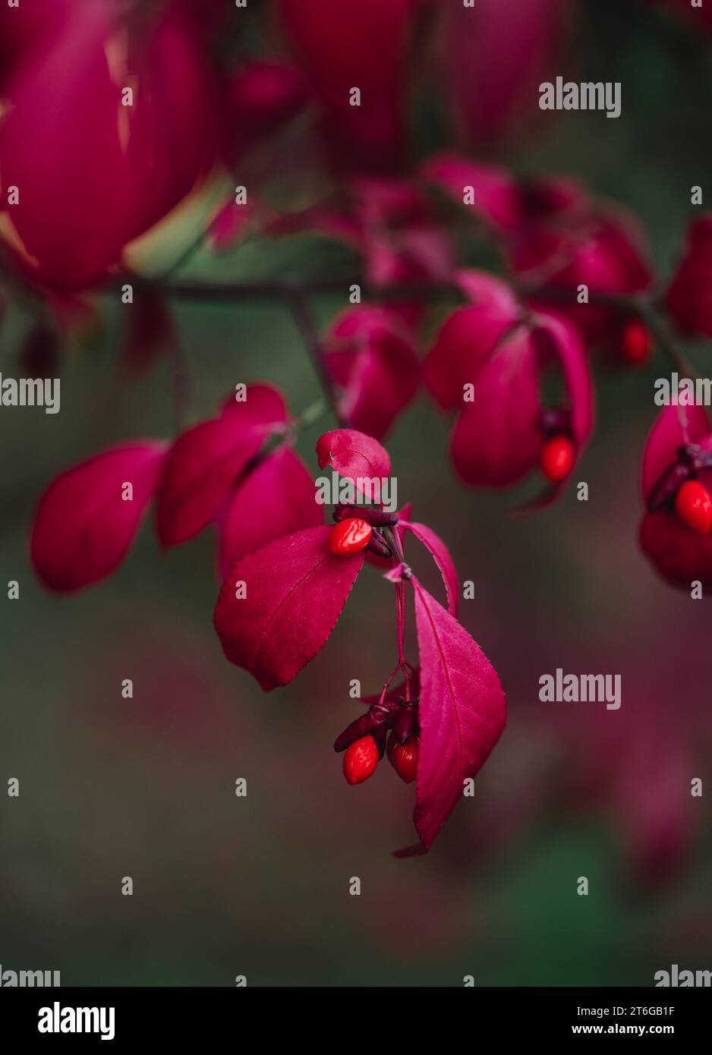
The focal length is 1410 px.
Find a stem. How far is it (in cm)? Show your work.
Position in the image: (316, 351)
Endpoints: (292, 291), (344, 427)
Size in pixels = sqrt((344 - 292)^2 + (427 - 291)^2) = 146 px
Physical size ≈ 2.5 cm
Distance = focal length * physical size / size in pixels = 1410 * 2.5 / 146 = 24.1 cm
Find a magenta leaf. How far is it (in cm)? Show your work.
Position in the image: (452, 713)
Endpoints: (426, 848), (452, 616)
Size in pixels = sqrt((452 - 426)^2 + (848 - 616)^2) = 233 px
Physical size ≈ 3.0 cm
Distance = focal length * physical size / size in pixels = 1410 * 3.0 / 233 = 18.2 cm
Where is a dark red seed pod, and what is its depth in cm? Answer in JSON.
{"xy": [366, 515], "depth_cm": 18.8}
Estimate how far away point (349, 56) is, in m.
0.230
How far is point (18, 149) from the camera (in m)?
0.201
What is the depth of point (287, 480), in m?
0.215
